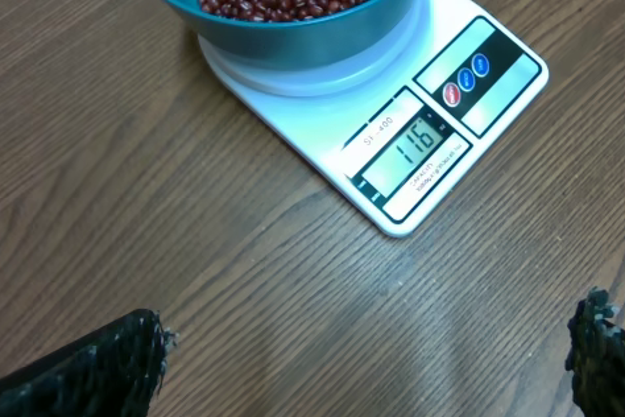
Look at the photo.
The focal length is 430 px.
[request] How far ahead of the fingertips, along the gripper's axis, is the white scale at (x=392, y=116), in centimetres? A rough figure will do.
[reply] 18 centimetres or so.
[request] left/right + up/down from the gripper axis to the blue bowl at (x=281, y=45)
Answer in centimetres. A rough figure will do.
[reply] Move the gripper 4 centimetres to the left and 4 centimetres up.
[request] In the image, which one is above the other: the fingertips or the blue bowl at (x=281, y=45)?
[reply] The blue bowl at (x=281, y=45) appears above the fingertips in the image.
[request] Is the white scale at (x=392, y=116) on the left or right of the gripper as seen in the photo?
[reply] I'd say right.
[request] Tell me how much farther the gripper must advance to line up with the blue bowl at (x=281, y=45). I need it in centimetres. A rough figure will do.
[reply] 14 centimetres ahead.
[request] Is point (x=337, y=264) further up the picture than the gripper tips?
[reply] Yes.
